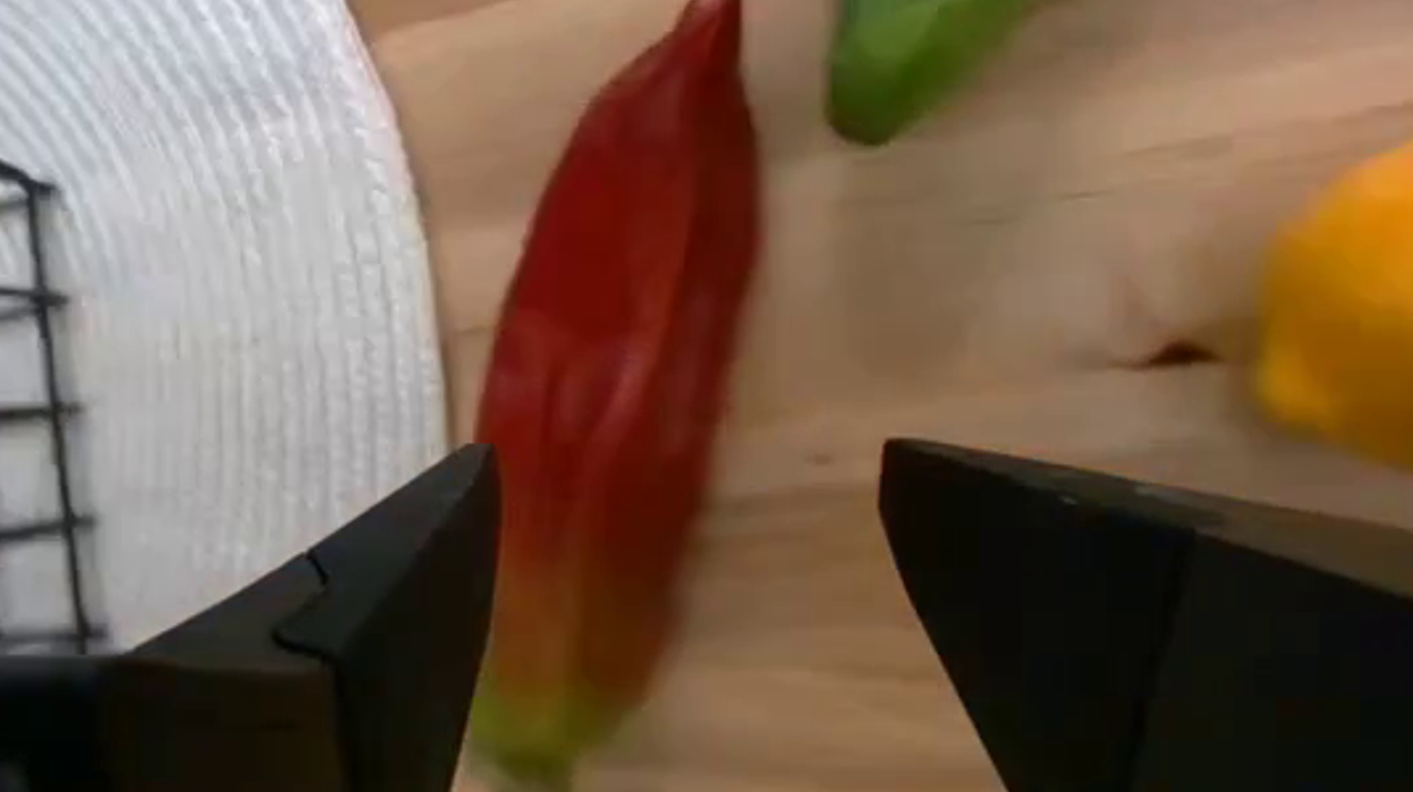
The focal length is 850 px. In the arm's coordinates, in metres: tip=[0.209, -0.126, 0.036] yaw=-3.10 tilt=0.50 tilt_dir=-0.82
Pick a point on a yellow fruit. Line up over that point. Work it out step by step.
Yellow fruit: at (1366, 304)
Spot straight below the gripper: (769, 429)
Error right in the image ≈ 0.080 m
Error up in the image ≈ 0.021 m
Image right, in the arm's axes = (cos(yaw), sin(yaw)) = (cos(-3.10), sin(-3.10)) = (-0.999, -0.042)
Image up, in the arm's axes = (-sin(yaw), cos(yaw)) = (0.042, -0.999)
Move = error right × image right + error up × image up = 0.080 × (-0.999, -0.042) + 0.021 × (0.042, -0.999) = (-0.079, -0.024) m
Target = tip + move = (0.209, -0.126) + (-0.079, -0.024) = (0.130, -0.150) m
Length of the move = √((-0.079)² + (-0.024)²) = 0.083 m
Lined up before moving (within 0.02 m)? 0.083 ≥ 0.02, so no
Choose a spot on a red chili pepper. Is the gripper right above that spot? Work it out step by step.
Red chili pepper: at (614, 381)
Spot straight below the gripper: (769, 429)
Error right in the image ≈ -0.022 m
Error up in the image ≈ 0.010 m
Image right, in the arm's axes = (cos(yaw), sin(yaw)) = (cos(-3.10), sin(-3.10)) = (-0.999, -0.042)
Image up, in the arm's axes = (-sin(yaw), cos(yaw)) = (0.042, -0.999)
Move = error right × image right + error up × image up = -0.022 × (-0.999, -0.042) + 0.010 × (0.042, -0.999) = (0.022, -0.009) m
Target = tip + move = (0.209, -0.126) + (0.022, -0.009) = (0.231, -0.135) m
Length of the move = √(0.022² + (-0.009)²) = 0.024 m
Lined up (within 0.02 m)? 0.024 ≥ 0.02, so no
